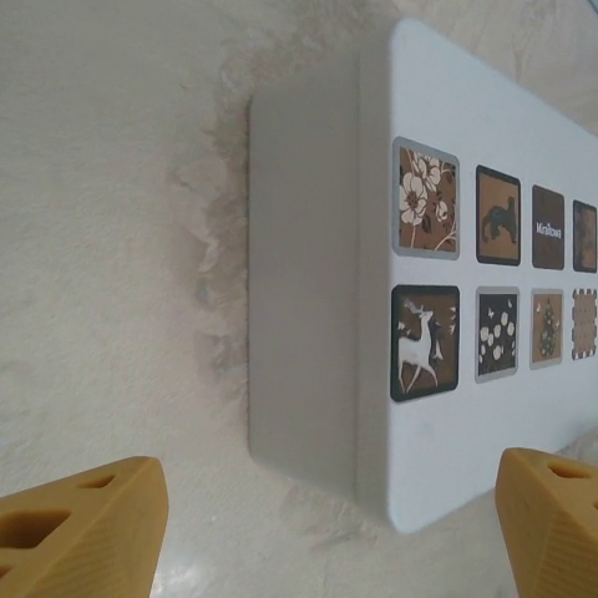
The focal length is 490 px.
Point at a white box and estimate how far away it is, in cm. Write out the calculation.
Location: (406, 96)
Edge pixels: (434, 33), (434, 520)
Size in pixels = 520 - 33 = 487 px
Real size ≈ 17.5 cm
Depth = focal length · real size / size in pixels = 490 · 17.5 / 487 = 17.6 cm
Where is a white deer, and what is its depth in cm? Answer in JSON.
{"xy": [411, 351], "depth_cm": 16.5}
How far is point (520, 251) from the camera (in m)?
0.22
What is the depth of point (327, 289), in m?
0.18
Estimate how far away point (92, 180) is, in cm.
17.4
